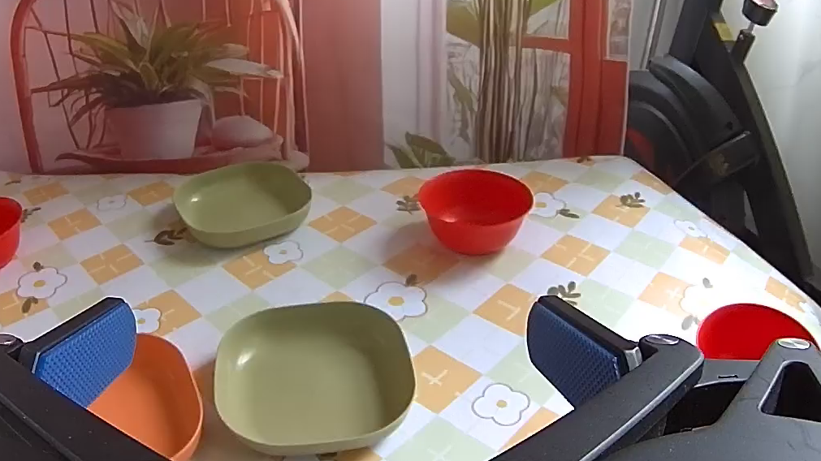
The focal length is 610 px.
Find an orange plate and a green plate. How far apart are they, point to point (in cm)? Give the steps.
Orange plate: at (154, 402), depth ≈ 43.5 cm
Green plate: at (317, 377), depth ≈ 45.7 cm
Difference in the image plane ≈ 12.8 cm
Depth difference = 45.7 - 43.5 = 2.2 cm
Straight-line distance = sqrt(difference in the image plane^2 + depth difference^2) = sqrt(12.8^2 + 2.2^2) = 13.0 cm
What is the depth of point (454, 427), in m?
0.41
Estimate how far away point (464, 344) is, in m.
0.48
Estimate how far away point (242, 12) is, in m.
0.79
